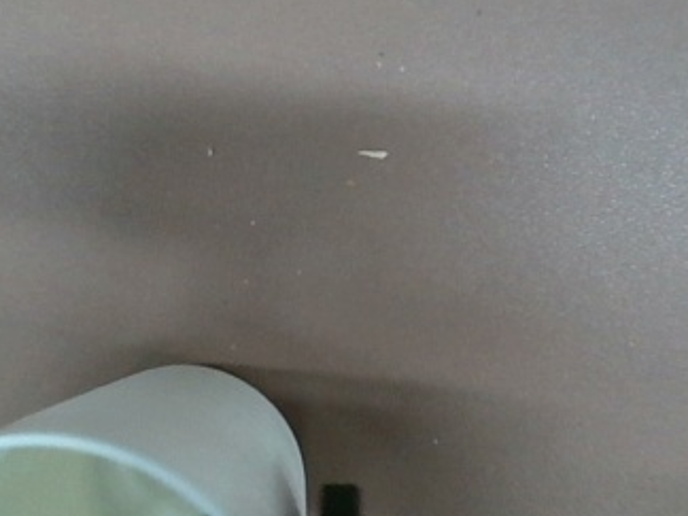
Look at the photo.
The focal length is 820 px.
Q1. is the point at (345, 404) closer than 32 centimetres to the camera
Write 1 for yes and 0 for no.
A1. 1

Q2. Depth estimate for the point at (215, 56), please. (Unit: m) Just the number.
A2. 0.192

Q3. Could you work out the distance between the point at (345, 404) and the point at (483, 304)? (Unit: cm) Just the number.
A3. 4.1

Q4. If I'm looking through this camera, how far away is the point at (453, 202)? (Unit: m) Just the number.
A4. 0.190

